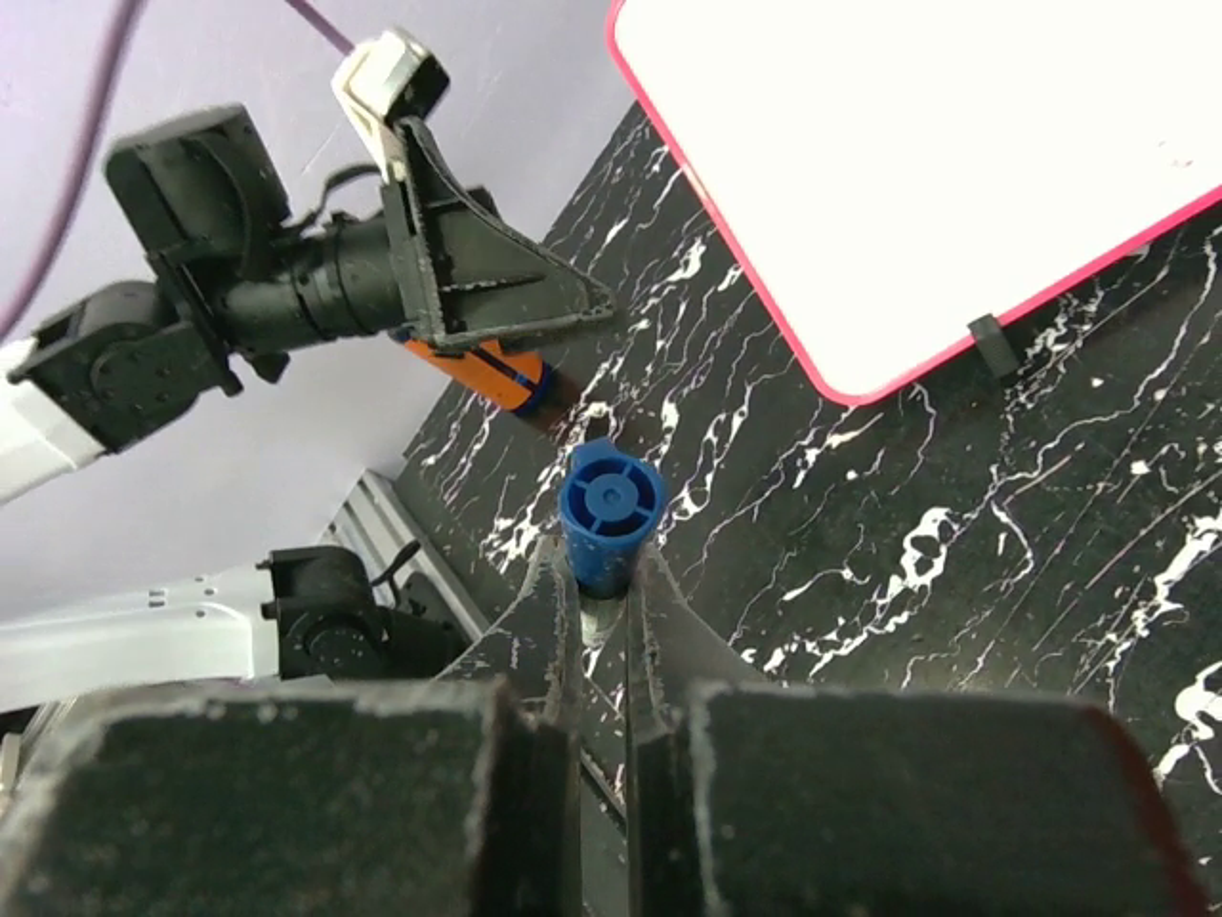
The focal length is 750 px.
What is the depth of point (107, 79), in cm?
58.3
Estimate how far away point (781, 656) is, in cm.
40.2
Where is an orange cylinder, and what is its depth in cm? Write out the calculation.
Pixel: (510, 381)
Edges: (409, 351), (544, 388)
Span in the image = sqrt((544 - 409)^2 + (388 - 351)^2) = 140 px
Real span ≈ 11.7 cm
Depth = focal length * real span / span in the image = 750 * 11.7 / 140 = 62.7 cm
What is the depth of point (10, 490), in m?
0.368
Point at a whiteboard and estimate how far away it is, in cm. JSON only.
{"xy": [913, 170], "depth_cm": 37.7}
